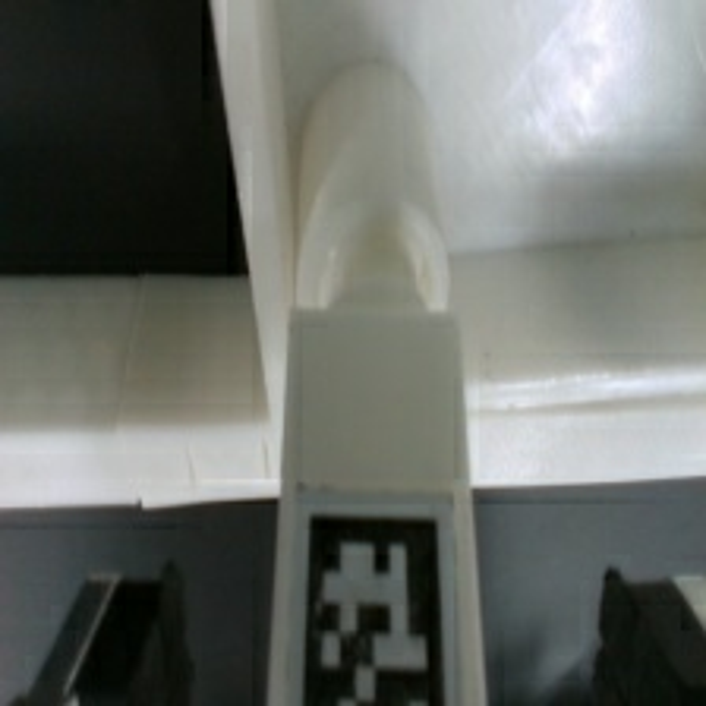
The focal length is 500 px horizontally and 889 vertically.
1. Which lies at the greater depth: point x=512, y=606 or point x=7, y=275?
point x=512, y=606
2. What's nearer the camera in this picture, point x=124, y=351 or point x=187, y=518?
point x=124, y=351
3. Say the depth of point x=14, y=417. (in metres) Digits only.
0.124
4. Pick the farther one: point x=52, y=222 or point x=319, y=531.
point x=52, y=222
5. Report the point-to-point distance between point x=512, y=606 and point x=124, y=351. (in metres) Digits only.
0.206
